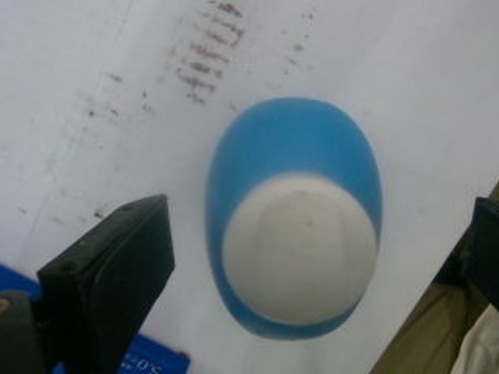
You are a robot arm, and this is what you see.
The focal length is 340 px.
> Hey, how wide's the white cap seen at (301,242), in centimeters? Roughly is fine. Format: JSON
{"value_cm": 3}
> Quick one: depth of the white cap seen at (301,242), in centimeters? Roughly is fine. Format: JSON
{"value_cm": 6}
